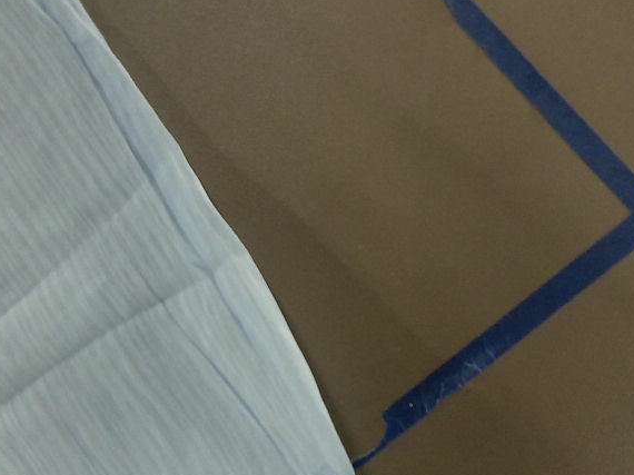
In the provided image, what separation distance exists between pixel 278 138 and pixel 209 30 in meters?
0.054

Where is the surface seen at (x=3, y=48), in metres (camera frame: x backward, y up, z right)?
(-0.215, 0.080, -0.133)

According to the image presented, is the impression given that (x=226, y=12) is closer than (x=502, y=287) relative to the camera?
No

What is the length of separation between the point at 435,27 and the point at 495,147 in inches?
2.05

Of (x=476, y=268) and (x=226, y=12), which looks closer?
(x=476, y=268)

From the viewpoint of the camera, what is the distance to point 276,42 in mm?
204

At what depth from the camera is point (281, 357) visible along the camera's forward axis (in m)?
0.191

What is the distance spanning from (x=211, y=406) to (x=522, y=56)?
0.175 metres

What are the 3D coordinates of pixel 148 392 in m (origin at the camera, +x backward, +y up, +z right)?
(-0.195, -0.059, -0.064)

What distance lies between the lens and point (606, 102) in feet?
0.615

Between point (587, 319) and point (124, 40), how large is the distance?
0.684 feet

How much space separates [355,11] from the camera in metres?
0.202

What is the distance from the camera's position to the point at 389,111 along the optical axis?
0.643ft

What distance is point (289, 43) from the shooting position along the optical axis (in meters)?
0.203

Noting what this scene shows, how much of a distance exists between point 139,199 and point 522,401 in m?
0.161

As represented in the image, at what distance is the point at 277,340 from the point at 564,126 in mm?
132

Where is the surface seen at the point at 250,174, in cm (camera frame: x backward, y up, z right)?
(-20.0, 2.5, -2.6)

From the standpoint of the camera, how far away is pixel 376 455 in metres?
0.185

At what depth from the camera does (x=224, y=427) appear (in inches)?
7.52

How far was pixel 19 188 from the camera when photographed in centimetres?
20.9
